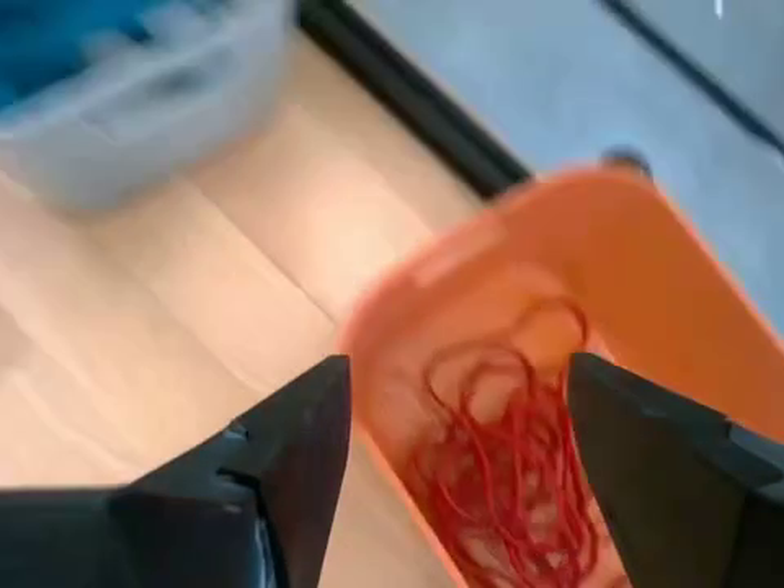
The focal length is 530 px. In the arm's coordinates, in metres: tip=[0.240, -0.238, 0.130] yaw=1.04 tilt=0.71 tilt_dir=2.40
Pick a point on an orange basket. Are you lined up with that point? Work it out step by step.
Orange basket: pixel (585, 237)
Going straight down, the gripper lands at: (374, 431)
Offset right in the picture ≈ 0.085 m
Offset up in the picture ≈ 0.080 m
Picture right, in the arm's axes = (cos(yaw), sin(yaw)) = (cos(1.04), sin(1.04)) = (0.506, 0.862)
Picture up, in the arm's axes = (-sin(yaw), cos(yaw)) = (-0.862, 0.506)
Move = offset right * picture right + offset up * picture up = 0.085 * (0.506, 0.862) + 0.080 * (-0.862, 0.506) = (-0.026, 0.114) m
Target = tip + move = (0.240, -0.238) + (-0.026, 0.114) = (0.214, -0.124) m
Length of the move = sqrt((-0.026)^2 + 0.114^2) = 0.117 m
Lined up (within 0.02 m)? 0.117 >= 0.02, so no
